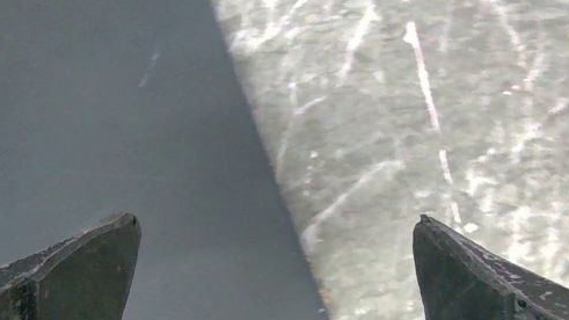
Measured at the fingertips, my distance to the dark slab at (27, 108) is 231 millimetres.
